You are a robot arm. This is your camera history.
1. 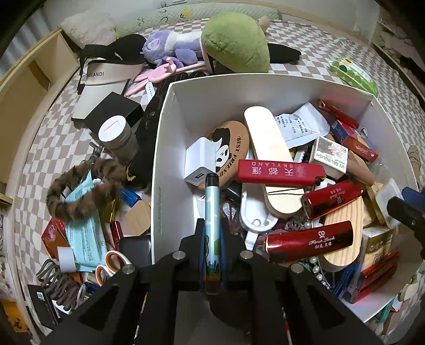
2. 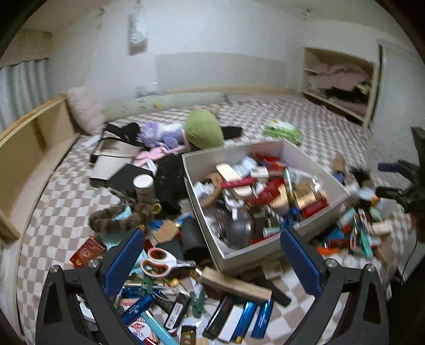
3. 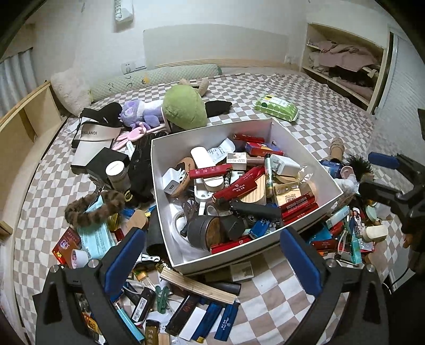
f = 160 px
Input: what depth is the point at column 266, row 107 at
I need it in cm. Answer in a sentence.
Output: The camera is 59.4 cm from the point at column 266, row 107.
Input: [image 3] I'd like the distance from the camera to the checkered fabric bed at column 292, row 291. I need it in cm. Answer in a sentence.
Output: The checkered fabric bed at column 292, row 291 sits about 22.3 cm away.
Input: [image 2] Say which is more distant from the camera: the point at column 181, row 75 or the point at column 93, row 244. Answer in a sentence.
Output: My answer is the point at column 181, row 75.
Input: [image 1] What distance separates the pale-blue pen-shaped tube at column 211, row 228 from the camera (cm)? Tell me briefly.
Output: Roughly 9.8 cm from the viewpoint.
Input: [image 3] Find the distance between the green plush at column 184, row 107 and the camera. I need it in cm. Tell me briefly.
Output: Close to 42.0 cm.
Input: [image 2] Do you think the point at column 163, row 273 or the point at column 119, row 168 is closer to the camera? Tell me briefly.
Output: Looks like the point at column 163, row 273.
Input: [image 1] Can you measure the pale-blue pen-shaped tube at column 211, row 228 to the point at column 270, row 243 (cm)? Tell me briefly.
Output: roughly 4.4 cm
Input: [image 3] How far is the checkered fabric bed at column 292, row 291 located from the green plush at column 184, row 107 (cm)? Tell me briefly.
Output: About 50.8 cm.
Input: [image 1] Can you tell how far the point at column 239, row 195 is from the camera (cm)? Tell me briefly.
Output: About 16.4 cm from the camera.
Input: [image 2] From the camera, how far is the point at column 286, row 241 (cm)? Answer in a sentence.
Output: It's 9.8 cm away.
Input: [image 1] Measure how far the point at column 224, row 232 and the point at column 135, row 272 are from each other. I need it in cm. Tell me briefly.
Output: Close to 5.8 cm.
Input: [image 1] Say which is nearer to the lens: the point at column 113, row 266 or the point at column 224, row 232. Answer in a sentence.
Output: The point at column 224, row 232 sits closer.
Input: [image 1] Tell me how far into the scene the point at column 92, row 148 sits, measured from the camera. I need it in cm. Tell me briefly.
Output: Approximately 26.7 cm.
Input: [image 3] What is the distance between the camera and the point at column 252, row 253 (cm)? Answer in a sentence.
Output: It's roughly 24.3 cm from the lens.
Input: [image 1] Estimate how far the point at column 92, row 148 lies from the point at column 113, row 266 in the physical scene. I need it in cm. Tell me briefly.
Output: roughly 23.6 cm
